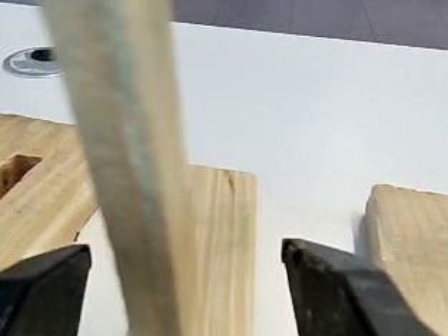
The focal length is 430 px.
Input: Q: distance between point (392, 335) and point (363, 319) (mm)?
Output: 4 millimetres
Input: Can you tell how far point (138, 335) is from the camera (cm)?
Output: 7.5 centimetres
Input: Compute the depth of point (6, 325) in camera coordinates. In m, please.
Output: 0.059 metres
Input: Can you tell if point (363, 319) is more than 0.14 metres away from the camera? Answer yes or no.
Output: No
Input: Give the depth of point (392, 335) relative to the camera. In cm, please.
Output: 5.9 centimetres
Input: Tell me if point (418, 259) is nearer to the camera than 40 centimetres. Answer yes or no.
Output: Yes
